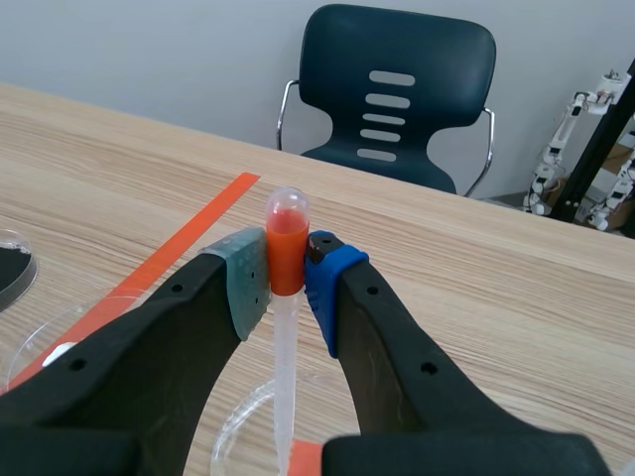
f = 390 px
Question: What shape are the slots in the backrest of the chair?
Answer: They are long, narrow horizontal slots with rounded ends.

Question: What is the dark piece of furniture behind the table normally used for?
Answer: It is a chair, which is normally used for sitting on.

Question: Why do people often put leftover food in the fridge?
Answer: The cold slows down spoiling, so the food stays safe to eat for longer.

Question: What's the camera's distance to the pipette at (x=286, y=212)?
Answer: Approx. 11 centimetres

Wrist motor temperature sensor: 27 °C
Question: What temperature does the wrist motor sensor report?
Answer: The wrist motor sensor reports 27 °C.

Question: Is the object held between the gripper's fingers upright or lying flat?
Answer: Upright

